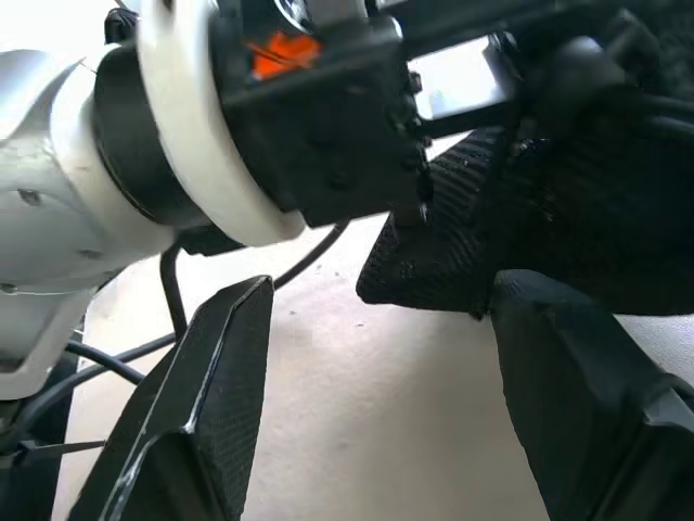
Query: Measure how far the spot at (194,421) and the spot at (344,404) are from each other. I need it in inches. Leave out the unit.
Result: 5.1
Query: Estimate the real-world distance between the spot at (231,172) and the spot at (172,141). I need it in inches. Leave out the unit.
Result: 0.5
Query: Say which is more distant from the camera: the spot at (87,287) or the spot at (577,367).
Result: spot at (87,287)
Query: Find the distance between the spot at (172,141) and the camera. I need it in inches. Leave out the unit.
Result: 3.2
